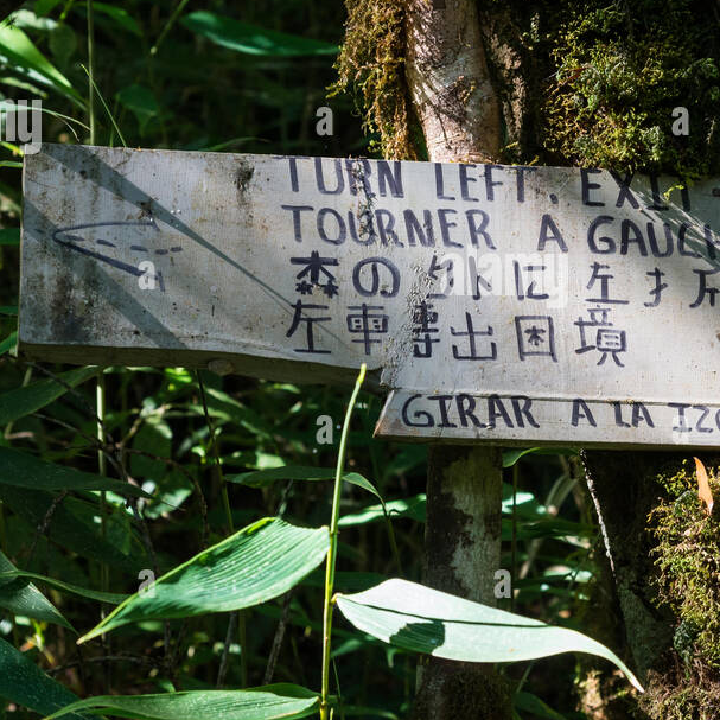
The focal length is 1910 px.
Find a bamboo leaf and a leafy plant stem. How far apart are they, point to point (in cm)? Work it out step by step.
Bamboo leaf: pixel (462, 626), depth ≈ 128.2 cm
Leafy plant stem: pixel (329, 601), depth ≈ 128.4 cm
Difference across the image ≈ 9.1 cm
Depth difference = 128.4 - 128.2 = 0.2 cm
Straight-line distance = sqrt(difference across the image^2 + depth difference^2) = sqrt(9.1^2 + 0.2^2) = 9.1 cm
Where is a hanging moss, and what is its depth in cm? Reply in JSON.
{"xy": [378, 36], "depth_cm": 152.9}
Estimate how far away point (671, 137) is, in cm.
152.5
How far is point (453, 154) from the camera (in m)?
1.52
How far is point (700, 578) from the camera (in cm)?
148.5
